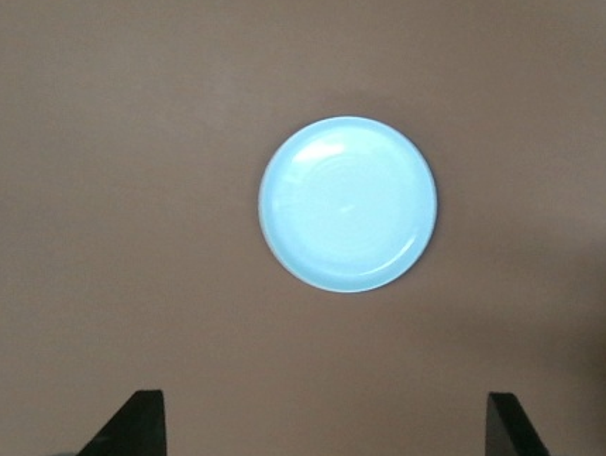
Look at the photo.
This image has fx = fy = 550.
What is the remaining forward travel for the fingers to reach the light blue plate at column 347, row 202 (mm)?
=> Around 433 millimeters to go.
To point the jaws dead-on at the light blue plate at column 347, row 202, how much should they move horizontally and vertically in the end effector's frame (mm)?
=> It's 4 millimeters to the left and 39 millimeters up.
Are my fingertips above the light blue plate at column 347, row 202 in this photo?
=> No.
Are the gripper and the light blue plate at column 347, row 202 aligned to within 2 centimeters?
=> no
